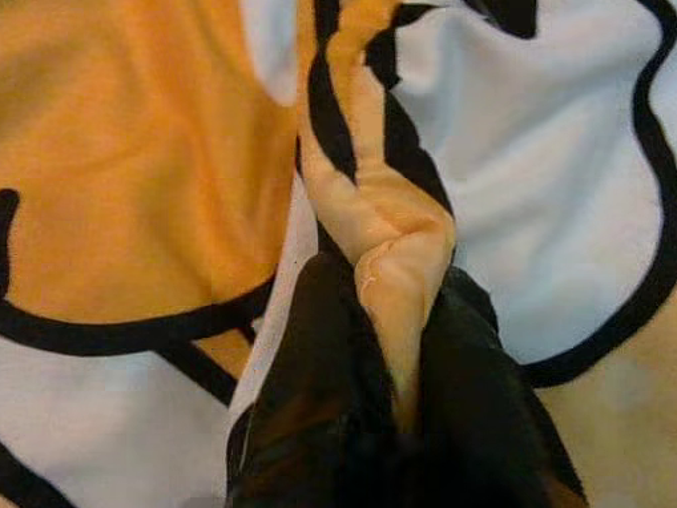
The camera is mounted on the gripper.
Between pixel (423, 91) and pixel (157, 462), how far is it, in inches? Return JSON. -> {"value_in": 3.3}
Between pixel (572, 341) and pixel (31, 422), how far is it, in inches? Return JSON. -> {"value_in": 4.1}
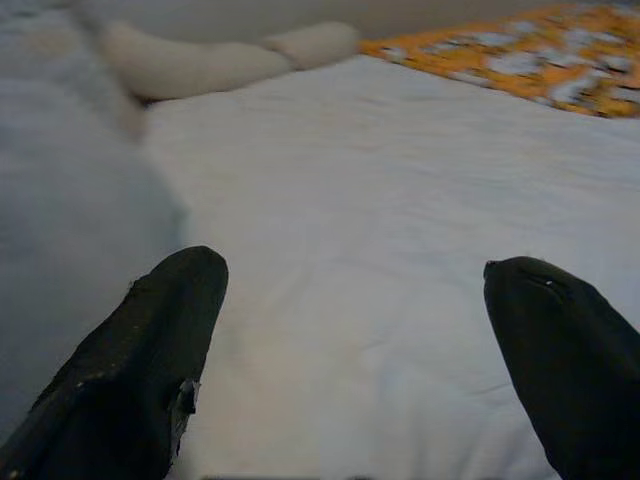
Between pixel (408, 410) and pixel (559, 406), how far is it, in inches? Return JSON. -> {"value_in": 9.7}
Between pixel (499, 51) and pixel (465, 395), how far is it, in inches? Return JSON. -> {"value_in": 39.7}
